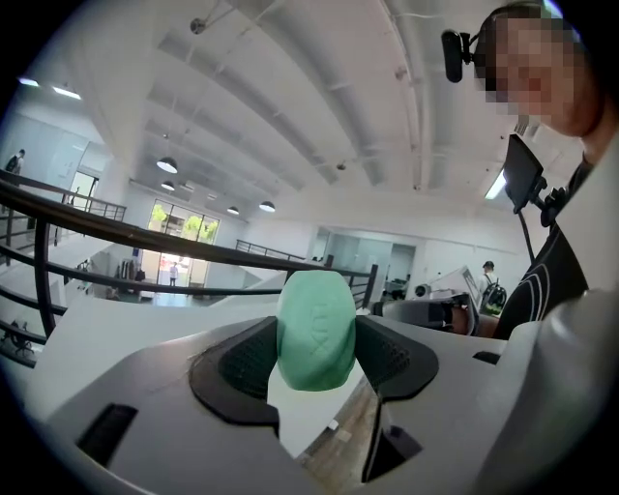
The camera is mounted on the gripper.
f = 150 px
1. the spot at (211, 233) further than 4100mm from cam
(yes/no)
yes
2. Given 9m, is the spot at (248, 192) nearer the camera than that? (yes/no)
yes
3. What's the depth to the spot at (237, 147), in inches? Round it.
138in
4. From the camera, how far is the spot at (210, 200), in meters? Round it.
5.94m
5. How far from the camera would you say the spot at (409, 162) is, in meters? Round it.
2.57m
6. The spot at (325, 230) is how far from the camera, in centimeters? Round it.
669cm
